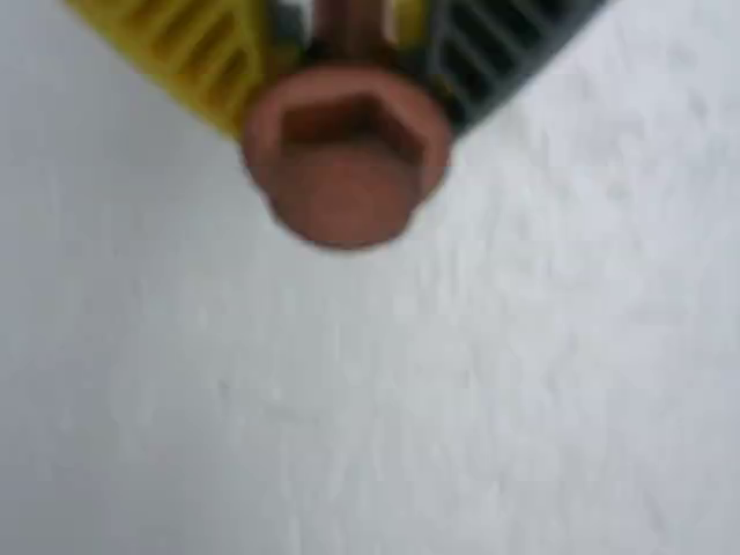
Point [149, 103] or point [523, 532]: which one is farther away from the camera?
point [523, 532]

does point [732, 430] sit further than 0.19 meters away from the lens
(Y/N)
Y

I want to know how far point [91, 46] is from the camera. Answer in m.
about 0.225 meters

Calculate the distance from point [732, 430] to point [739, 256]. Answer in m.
about 0.086 meters

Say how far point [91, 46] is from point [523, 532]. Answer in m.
about 0.304 meters

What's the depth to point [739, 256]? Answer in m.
about 0.236 meters

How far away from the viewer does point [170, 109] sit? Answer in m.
about 0.231 meters

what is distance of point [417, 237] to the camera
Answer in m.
about 0.240 meters

